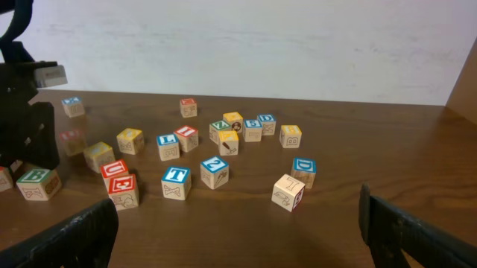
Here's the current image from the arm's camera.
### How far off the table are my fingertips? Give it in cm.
Approximately 16.7 cm

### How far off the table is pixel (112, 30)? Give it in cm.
Approximately 14.6 cm

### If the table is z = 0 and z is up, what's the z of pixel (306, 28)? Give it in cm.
Approximately 17.1 cm

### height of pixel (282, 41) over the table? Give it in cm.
Approximately 14.0 cm

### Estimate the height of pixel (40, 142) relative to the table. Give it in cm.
Approximately 9.3 cm

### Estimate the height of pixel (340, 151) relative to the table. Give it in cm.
Approximately 0.0 cm

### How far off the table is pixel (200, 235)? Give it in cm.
Approximately 0.0 cm

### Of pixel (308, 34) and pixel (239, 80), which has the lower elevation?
Pixel (239, 80)

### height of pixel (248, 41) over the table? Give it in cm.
Approximately 13.6 cm

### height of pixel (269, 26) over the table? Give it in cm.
Approximately 17.0 cm

